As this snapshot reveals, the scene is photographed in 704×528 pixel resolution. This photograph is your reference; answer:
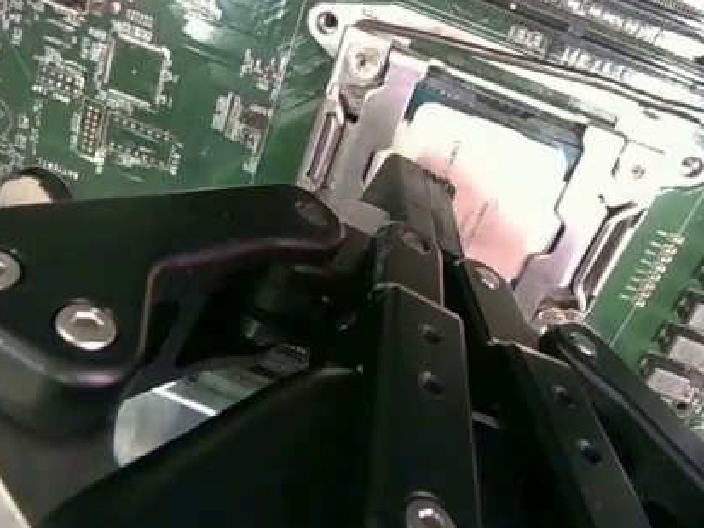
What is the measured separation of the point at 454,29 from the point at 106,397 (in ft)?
0.40

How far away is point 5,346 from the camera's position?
68mm

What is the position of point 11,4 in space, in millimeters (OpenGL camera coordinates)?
(-92, 70, -179)

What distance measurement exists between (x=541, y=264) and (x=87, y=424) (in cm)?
12.7

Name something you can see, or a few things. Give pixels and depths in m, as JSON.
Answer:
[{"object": "cpu", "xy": [500, 169], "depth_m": 0.163}, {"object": "metal-framed socket", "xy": [380, 68], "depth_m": 0.161}]

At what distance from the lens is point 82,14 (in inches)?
6.90

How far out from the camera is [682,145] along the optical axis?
159 mm

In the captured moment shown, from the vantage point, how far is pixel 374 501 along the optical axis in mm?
66

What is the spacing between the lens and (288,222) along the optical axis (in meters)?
0.11

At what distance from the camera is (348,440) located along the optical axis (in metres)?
0.08

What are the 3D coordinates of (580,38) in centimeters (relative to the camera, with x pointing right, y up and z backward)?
(5.3, 5.2, -15.3)

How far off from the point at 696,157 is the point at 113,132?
0.504 feet

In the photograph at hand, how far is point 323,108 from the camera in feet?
0.55

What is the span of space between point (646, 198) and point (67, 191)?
0.526ft

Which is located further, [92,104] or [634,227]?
[92,104]

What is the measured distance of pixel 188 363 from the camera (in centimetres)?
10.4

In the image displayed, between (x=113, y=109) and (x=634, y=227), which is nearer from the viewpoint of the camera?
(x=634, y=227)

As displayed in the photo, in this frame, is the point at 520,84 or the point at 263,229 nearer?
the point at 263,229
